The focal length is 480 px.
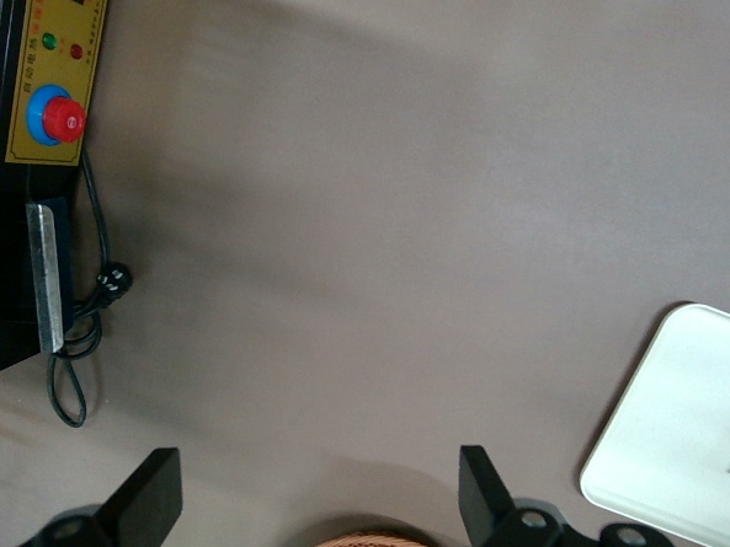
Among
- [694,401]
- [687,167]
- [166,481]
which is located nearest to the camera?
[166,481]

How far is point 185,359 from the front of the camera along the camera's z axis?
1.843ft

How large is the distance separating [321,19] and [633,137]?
13.24 inches

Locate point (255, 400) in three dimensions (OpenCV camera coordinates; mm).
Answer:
(-129, 150, 563)

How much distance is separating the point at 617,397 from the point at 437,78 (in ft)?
1.312

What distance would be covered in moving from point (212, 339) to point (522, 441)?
1.241 ft

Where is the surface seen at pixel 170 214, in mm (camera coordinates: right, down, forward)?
(-213, -65, 529)

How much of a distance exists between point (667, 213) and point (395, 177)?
28.5cm

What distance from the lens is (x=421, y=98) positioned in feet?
1.607

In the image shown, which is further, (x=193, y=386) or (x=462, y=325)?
(x=193, y=386)

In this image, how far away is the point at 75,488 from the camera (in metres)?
0.613

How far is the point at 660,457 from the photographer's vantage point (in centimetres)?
52.9

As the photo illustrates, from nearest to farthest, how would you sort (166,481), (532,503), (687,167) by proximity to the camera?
(166,481) < (687,167) < (532,503)

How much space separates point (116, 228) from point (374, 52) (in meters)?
0.341

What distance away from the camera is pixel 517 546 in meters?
0.086

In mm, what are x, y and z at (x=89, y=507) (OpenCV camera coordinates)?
(-355, 302, 614)

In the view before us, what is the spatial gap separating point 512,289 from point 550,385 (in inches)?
4.73

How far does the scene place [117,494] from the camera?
0.359 ft

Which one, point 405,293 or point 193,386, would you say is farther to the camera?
point 193,386

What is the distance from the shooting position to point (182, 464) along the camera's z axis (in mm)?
586

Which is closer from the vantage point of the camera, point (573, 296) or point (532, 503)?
point (573, 296)

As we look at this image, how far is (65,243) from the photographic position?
1.609 ft

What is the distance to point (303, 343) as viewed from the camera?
545mm
